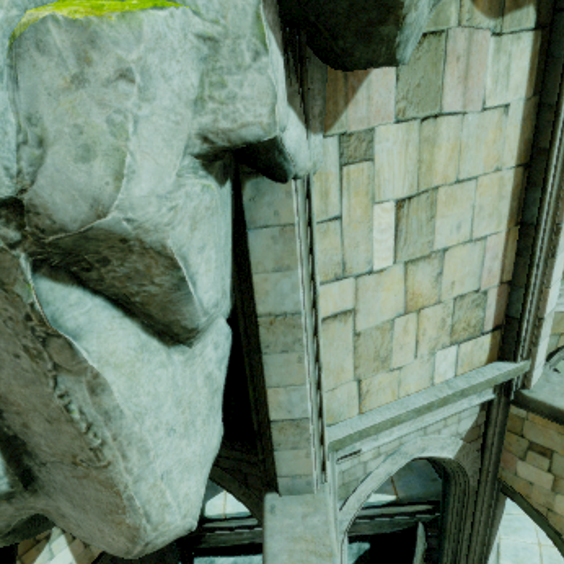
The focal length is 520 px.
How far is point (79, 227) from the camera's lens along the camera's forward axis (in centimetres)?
315

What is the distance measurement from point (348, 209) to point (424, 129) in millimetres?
1189

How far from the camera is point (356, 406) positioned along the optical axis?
7.05 m

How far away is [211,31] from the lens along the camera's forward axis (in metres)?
3.27

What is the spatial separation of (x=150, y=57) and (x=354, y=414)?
5418mm

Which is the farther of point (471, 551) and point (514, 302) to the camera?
point (471, 551)

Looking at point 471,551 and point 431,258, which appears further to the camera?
point 471,551

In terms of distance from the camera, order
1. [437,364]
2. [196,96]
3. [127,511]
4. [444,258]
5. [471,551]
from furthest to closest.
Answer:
[471,551] → [437,364] → [444,258] → [127,511] → [196,96]

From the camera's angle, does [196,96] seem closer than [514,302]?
Yes

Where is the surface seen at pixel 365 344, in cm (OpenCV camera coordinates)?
(107, 82, 666)

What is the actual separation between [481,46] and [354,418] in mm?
4662

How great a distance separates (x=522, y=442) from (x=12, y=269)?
316 inches

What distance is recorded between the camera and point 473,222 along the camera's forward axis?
6.60 m

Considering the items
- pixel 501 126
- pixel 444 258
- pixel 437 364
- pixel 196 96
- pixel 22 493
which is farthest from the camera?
pixel 437 364

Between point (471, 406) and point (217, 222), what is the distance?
18.6 feet

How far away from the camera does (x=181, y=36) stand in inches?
124

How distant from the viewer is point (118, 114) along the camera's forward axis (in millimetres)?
3037

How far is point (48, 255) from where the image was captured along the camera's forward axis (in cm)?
338

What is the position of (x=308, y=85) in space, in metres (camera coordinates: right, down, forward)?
(0.23, -1.70, 4.64)

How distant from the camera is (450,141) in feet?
19.5

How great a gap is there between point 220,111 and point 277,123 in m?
0.42

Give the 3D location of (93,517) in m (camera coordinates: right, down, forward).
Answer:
(-1.78, 2.24, 4.81)

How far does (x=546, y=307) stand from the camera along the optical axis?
290 inches
